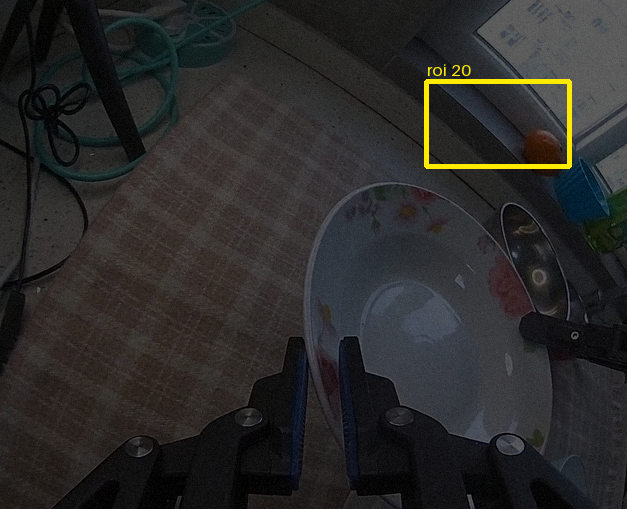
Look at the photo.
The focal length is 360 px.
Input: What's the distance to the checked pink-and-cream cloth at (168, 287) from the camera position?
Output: 8.2 inches.
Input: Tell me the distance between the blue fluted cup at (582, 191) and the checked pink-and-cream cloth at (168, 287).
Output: 23.2 inches.
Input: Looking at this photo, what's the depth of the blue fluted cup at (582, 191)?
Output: 17.8 inches.
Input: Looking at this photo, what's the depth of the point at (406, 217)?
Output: 7.7 inches.
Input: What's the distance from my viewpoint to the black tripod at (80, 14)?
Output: 5.8 inches.
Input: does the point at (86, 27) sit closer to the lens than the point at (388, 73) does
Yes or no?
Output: Yes.
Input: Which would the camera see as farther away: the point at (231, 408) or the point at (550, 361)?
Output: The point at (550, 361).
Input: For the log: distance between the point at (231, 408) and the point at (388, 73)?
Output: 16.7 inches.
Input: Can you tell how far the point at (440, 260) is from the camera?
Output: 8.2 inches.
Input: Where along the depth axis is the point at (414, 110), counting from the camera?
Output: 17.3 inches.
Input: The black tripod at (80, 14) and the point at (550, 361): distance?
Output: 23.7 inches.
